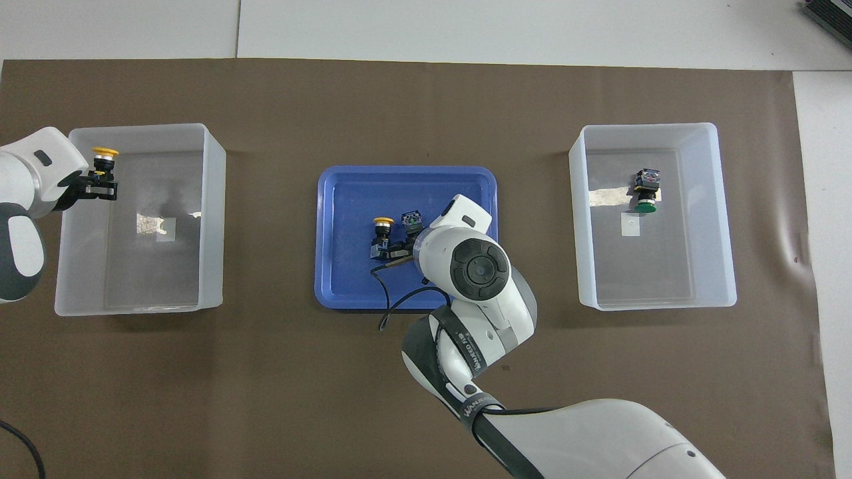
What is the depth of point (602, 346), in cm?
85.8
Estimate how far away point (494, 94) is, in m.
0.927
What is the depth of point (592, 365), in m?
0.852
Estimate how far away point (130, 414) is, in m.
0.820
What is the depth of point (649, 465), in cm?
37.3
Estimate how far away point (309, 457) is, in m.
0.820
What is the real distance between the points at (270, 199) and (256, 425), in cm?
41.9
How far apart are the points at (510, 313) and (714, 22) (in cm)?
84.2
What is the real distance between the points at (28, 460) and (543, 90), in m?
1.189
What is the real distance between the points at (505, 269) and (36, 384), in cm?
88.1
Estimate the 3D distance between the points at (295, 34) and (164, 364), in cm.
69.2
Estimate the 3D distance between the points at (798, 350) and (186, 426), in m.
1.140
